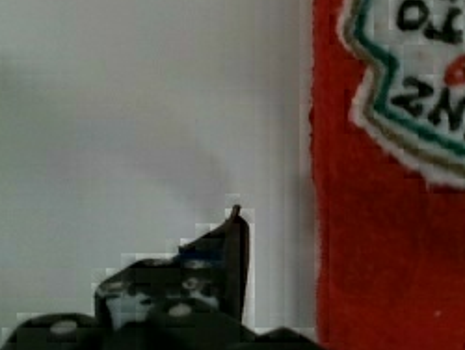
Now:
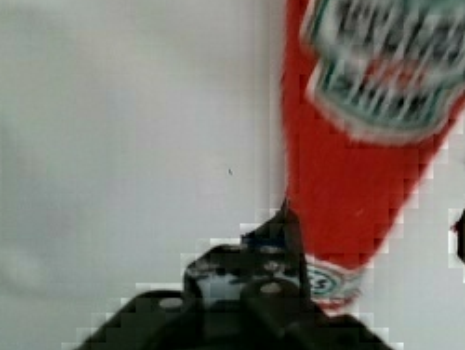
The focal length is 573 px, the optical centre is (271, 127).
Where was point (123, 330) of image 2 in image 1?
on the gripper
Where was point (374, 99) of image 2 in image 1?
moved
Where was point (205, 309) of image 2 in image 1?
on the gripper
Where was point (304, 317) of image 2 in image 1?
on the gripper
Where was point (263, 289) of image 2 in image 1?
on the gripper
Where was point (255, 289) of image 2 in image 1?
on the gripper
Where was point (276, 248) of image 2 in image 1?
on the gripper
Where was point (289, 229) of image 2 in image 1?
on the gripper
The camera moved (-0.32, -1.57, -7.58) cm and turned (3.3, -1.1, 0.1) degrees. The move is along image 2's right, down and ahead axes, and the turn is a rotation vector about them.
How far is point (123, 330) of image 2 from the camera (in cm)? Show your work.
Match in image 1: it moves with the camera, so can't triangulate
Estimated depth ≈ 9.5 cm
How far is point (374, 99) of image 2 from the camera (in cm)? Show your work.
Match in image 1: it moved, so can't triangulate
Estimated depth ≈ 19.6 cm
